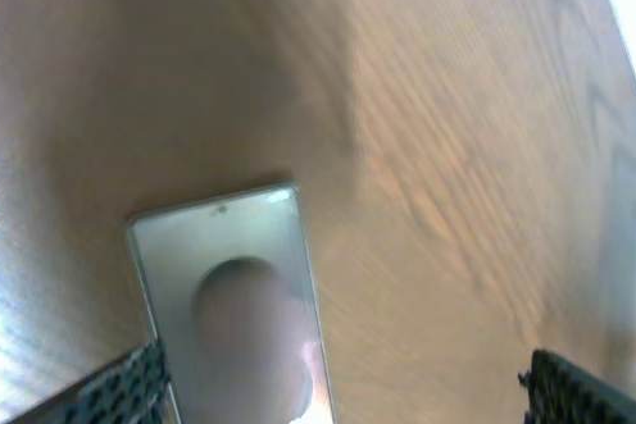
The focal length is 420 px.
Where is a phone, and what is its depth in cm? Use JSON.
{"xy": [219, 254], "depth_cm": 18.3}
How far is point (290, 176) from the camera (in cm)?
21.2
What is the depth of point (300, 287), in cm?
21.2
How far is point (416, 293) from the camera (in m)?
0.28
